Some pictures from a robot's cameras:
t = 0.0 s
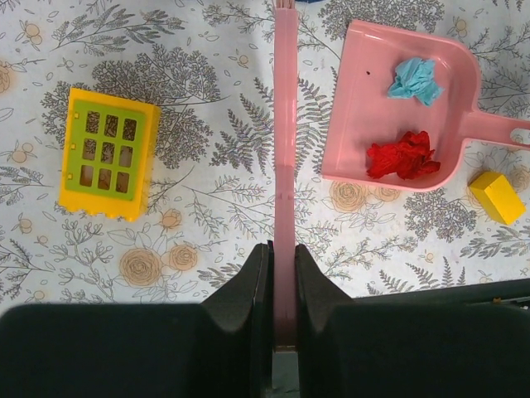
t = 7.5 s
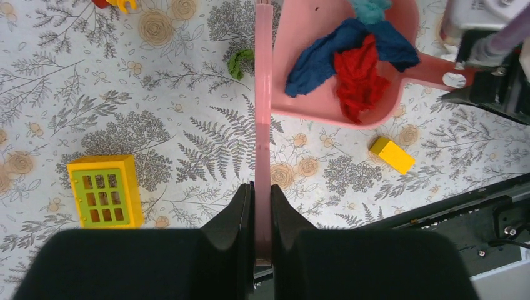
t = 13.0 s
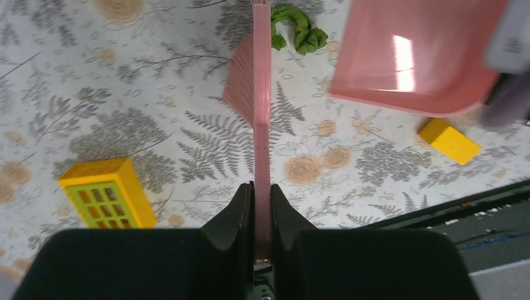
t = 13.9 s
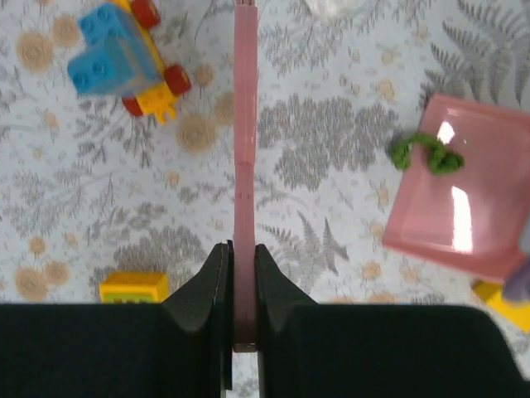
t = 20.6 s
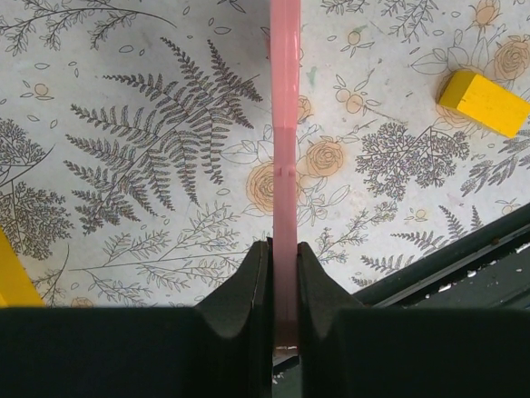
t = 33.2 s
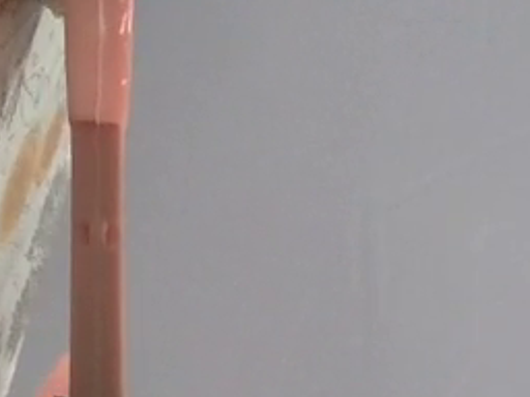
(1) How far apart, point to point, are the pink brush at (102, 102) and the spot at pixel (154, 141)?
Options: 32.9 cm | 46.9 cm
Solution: 32.9 cm
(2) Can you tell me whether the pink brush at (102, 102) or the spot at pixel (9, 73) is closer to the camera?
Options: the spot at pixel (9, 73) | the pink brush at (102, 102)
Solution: the pink brush at (102, 102)
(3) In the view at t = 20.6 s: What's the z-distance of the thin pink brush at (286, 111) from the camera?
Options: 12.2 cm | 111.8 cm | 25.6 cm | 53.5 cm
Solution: 12.2 cm
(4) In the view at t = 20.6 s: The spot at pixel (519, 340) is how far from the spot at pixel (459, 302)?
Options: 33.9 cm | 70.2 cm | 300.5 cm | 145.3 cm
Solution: 33.9 cm
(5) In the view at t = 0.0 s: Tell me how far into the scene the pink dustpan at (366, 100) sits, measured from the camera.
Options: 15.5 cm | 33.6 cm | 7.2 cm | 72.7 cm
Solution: 33.6 cm
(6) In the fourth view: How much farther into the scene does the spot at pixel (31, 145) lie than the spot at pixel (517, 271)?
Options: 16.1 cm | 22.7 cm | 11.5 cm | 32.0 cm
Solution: 16.1 cm
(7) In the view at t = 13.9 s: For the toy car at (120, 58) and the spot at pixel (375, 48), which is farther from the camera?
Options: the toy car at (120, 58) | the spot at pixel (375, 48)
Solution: the spot at pixel (375, 48)
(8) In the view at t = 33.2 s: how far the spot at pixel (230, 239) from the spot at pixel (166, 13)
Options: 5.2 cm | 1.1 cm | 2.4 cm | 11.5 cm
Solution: 11.5 cm
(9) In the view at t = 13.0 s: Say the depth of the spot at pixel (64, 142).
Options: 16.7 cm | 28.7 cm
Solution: 28.7 cm
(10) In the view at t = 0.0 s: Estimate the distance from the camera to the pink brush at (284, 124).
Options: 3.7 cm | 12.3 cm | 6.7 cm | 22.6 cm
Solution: 12.3 cm
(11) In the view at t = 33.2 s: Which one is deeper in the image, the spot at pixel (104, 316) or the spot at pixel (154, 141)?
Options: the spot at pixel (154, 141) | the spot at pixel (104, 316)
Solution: the spot at pixel (154, 141)
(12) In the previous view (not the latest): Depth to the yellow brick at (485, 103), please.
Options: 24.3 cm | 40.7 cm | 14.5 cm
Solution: 24.3 cm
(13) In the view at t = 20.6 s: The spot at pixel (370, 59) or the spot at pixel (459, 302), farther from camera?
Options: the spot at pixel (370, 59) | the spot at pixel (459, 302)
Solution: the spot at pixel (459, 302)
